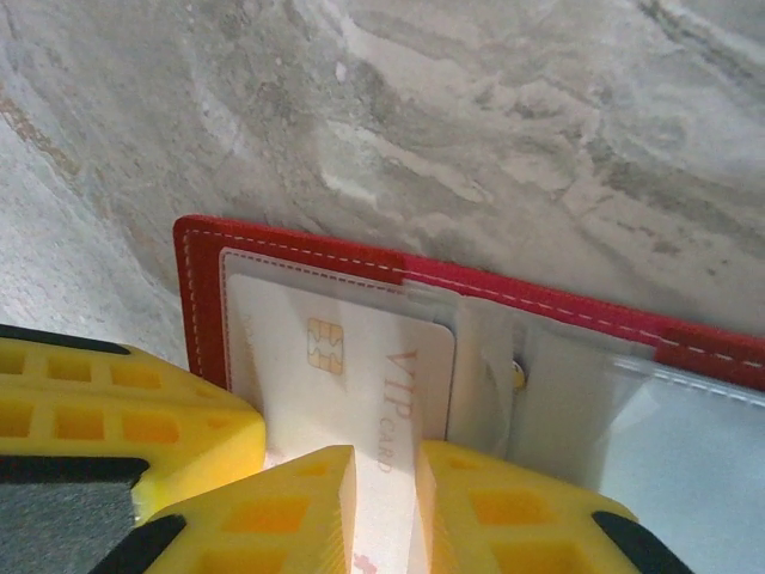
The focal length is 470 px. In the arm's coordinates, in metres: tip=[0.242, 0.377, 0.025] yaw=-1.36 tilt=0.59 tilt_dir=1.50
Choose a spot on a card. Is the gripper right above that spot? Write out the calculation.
Card: pixel (336, 371)
Going straight down, the gripper lands at: (394, 459)
Gap right in the picture ~ -0.014 m
Gap up in the picture ~ 0.017 m
Picture right, in the arm's axes = (cos(yaw), sin(yaw)) = (cos(-1.36), sin(-1.36)) = (0.209, -0.978)
Picture up, in the arm's axes = (-sin(yaw), cos(yaw)) = (0.978, 0.209)
Move = gap right * picture right + gap up * picture up = -0.014 * (0.209, -0.978) + 0.017 * (0.978, 0.209) = (0.014, 0.017) m
Target = tip + move = (0.242, 0.377) + (0.014, 0.017) = (0.256, 0.394) m
Distance to move = sqrt(0.014**2 + 0.017**2) = 0.022 m
Lined up (within 0.02 m)? 0.022 >= 0.02, so no
